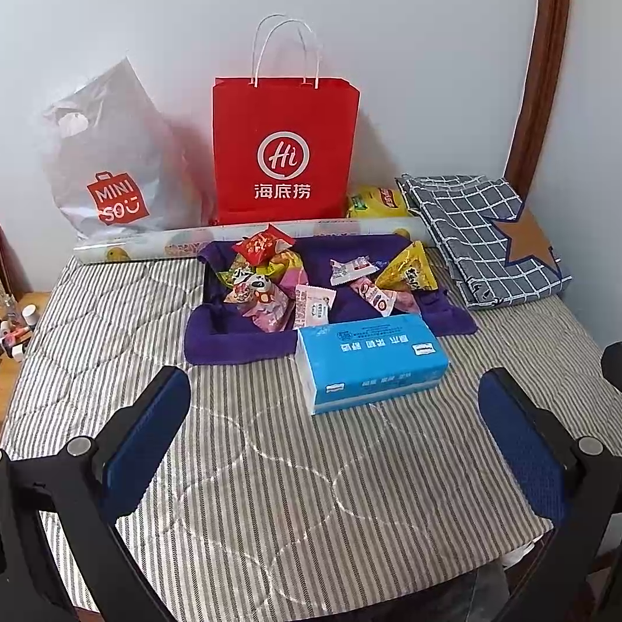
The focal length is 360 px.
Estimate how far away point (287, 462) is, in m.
0.320
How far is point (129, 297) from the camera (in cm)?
47.8
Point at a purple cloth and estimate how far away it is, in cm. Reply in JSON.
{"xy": [218, 333], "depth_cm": 42.9}
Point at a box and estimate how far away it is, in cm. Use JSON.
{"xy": [348, 365], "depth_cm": 35.9}
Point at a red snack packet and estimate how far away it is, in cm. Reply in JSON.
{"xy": [260, 246], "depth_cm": 46.9}
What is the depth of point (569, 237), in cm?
68.0
